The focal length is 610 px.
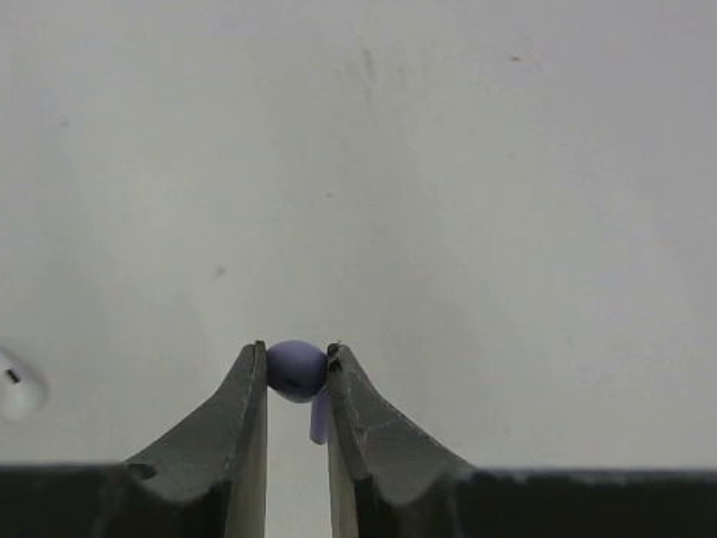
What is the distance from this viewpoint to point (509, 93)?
0.371 meters

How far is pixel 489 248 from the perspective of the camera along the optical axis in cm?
32.9

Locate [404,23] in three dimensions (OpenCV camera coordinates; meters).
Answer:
(0.027, -0.147, 0.369)

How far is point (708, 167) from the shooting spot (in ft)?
1.287

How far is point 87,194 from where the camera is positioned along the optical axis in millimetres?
280

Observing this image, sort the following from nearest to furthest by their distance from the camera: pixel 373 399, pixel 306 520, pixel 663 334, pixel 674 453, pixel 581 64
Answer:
pixel 373 399, pixel 306 520, pixel 674 453, pixel 663 334, pixel 581 64

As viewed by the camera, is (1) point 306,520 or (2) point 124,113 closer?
(1) point 306,520

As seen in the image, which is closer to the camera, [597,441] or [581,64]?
[597,441]

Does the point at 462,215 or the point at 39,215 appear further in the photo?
the point at 462,215

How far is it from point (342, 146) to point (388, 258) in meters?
0.068

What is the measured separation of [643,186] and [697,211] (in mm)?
37

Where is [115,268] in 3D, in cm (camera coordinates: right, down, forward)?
(-11.3, 0.0, 27.2)

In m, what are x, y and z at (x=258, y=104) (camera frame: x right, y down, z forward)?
(-0.054, -0.088, 0.323)

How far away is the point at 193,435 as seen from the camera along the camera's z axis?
87 mm

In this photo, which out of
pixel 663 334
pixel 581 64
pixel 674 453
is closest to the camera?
pixel 674 453

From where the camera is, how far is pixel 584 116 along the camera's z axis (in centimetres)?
38.0

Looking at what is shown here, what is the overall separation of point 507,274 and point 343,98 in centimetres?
13.1

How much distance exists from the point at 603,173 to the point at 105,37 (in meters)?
0.291

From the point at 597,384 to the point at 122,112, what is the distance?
0.917ft

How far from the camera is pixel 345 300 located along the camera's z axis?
0.297m

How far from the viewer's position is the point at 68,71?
0.983ft

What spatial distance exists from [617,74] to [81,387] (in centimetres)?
36.6

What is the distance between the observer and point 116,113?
0.299 m
